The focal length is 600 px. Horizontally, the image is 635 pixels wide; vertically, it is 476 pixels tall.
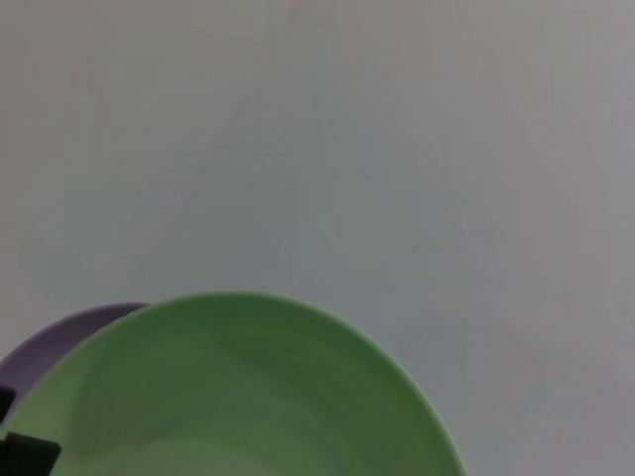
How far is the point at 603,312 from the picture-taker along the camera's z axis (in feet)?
1.723

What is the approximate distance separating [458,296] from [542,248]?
0.088 m

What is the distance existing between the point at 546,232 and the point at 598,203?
55mm

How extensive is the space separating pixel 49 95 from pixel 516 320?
0.522m

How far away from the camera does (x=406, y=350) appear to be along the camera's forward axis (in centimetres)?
54.0

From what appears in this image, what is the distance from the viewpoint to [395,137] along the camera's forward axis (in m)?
0.603

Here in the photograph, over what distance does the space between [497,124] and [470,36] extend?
0.103 meters

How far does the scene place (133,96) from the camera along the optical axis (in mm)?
640

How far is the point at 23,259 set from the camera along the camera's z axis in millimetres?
589

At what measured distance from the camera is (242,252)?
58.4cm

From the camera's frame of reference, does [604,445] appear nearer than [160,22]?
Yes

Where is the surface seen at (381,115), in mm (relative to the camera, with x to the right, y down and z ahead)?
(58, -126, 612)

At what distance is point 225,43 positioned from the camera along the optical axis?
25.74 inches

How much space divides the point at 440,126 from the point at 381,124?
0.058 meters

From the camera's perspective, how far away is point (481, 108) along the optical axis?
0.600 metres

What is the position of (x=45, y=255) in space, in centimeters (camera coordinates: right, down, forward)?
(-27.2, 1.6, 59.0)

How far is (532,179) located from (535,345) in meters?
0.156

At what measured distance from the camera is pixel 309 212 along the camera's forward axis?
59.0 cm

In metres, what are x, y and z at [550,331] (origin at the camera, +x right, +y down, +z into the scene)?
(0.198, 0.081, 0.530)
